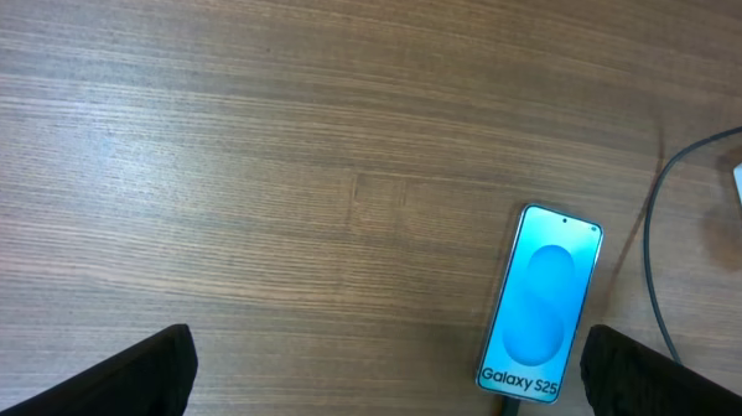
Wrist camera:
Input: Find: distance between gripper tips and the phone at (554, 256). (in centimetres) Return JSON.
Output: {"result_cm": 25}
